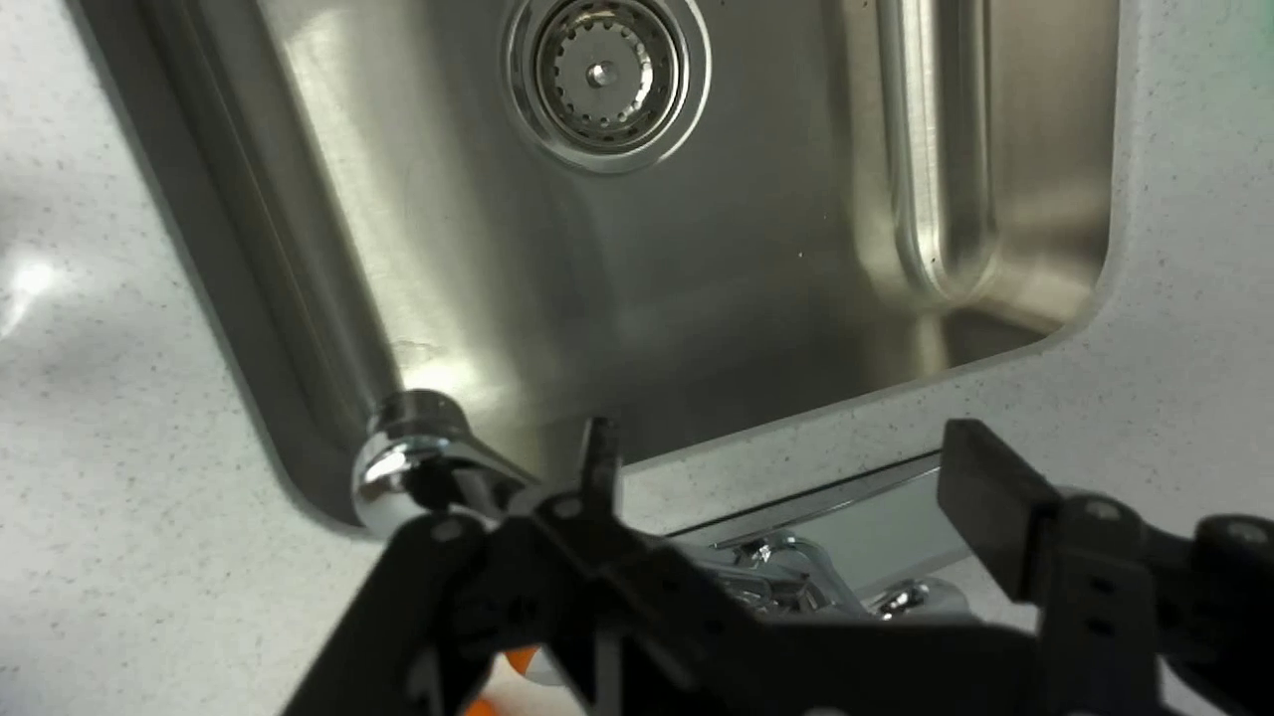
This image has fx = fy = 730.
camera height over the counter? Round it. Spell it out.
eleven inches
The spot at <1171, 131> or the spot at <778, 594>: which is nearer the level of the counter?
the spot at <1171, 131>
